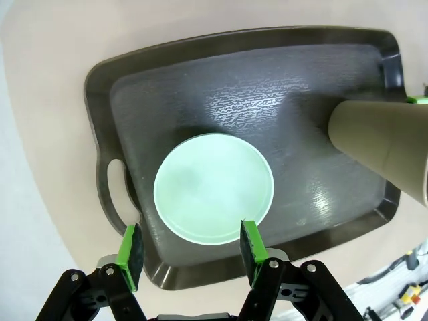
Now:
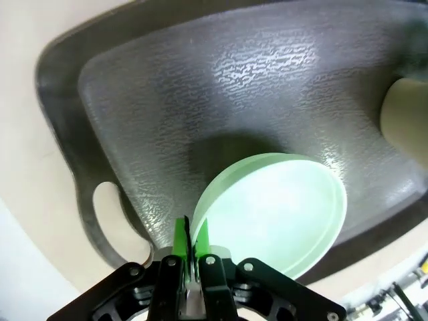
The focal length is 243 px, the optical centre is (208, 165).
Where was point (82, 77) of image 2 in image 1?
[113, 88]
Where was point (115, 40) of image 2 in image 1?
[138, 68]
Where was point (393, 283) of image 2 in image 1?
[368, 308]
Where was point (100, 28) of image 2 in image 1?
[130, 59]
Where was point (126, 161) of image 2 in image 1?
[133, 147]
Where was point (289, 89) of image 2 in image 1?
[244, 109]
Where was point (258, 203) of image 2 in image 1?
[219, 184]
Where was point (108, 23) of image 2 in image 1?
[135, 56]
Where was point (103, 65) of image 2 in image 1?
[128, 82]
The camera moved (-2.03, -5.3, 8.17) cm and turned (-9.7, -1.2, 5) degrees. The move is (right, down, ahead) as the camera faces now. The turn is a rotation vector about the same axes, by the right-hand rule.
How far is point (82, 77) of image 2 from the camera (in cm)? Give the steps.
Match in image 1: (113, 88)
Lens distortion: too large to triangulate
Depth ≈ 14.1 cm
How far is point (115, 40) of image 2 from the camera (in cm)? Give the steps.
Match in image 1: (138, 68)
Lens distortion: too large to triangulate
Depth ≈ 13.0 cm
